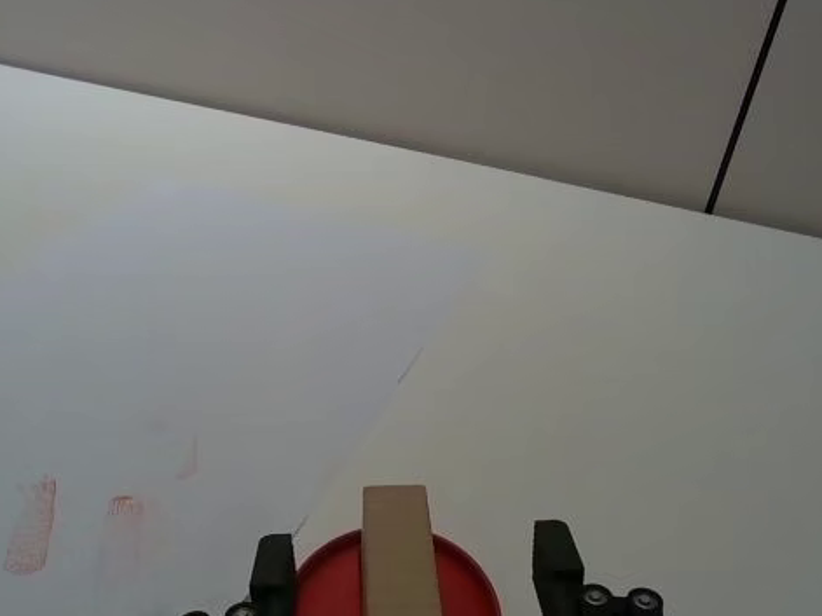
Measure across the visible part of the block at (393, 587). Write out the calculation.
True size ≈ 1.7 cm
Endpoints: (364, 589), (437, 586)
Size in pixels = √((437 - 364)² + (589 - 586)²) = 73 px
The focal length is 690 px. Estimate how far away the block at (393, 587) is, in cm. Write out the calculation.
Depth = focal length · true size / size in pixels = 690 · 1.7 / 73 = 16.1 cm
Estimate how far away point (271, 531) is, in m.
0.239
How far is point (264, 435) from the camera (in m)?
0.272
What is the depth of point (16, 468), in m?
0.250
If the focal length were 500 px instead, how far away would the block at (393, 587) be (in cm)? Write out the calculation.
Depth = focal length · true size / size in pixels = 500 · 1.7 / 73 = 11.6 cm
